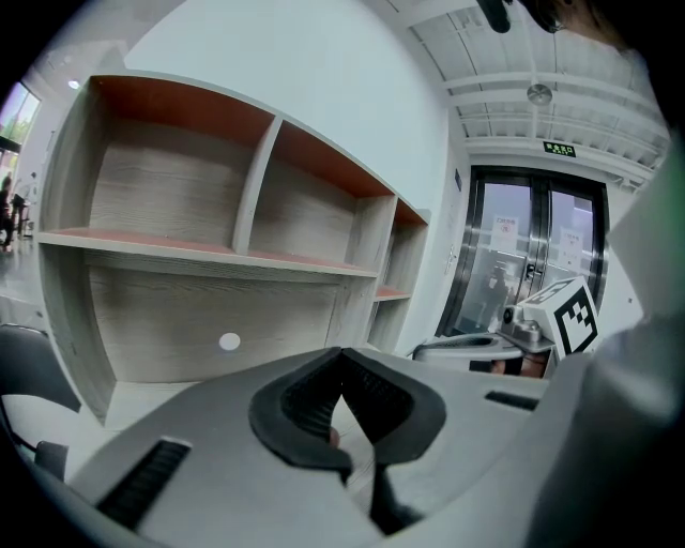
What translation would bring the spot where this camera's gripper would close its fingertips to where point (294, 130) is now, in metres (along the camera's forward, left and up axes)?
(0.089, 0.082, 0.277)

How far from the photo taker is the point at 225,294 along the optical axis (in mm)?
300

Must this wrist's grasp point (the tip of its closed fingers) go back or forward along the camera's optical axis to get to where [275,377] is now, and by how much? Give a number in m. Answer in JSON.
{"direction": "back", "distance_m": 0.044}

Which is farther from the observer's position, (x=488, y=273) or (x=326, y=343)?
(x=488, y=273)

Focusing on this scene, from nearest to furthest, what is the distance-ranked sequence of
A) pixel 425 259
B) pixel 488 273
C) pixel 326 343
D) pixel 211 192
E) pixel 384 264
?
1. pixel 211 192
2. pixel 326 343
3. pixel 384 264
4. pixel 425 259
5. pixel 488 273

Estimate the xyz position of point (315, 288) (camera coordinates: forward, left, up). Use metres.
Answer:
(0.452, 0.077, -0.046)

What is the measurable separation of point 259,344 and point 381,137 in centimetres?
77.5

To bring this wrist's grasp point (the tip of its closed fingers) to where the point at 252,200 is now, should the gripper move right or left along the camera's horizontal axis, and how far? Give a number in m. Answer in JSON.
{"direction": "left", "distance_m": 0.125}

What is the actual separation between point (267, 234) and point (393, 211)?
31.2 cm

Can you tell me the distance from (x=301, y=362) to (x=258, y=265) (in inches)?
6.68

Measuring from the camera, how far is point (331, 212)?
43.0 cm

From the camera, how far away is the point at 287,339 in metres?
0.433

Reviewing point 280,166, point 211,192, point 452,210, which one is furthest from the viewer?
point 452,210

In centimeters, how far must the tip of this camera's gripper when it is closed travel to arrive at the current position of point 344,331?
39.1

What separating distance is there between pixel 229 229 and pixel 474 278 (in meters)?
2.577

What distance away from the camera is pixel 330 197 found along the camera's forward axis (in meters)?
0.415

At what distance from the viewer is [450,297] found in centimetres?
195.8

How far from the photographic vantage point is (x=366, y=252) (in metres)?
0.440

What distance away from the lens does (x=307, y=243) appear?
407 mm

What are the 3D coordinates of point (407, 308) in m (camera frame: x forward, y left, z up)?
(0.607, -0.259, -0.146)

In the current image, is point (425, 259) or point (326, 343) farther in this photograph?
point (425, 259)

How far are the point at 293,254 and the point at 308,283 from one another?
0.091 m

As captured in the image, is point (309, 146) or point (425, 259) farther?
point (425, 259)

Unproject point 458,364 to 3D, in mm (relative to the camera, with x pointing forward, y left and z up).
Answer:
(111, -101, -81)

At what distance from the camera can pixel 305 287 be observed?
1.409 feet

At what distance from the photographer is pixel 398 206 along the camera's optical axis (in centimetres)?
45.5

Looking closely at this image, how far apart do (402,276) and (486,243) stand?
2.082 metres
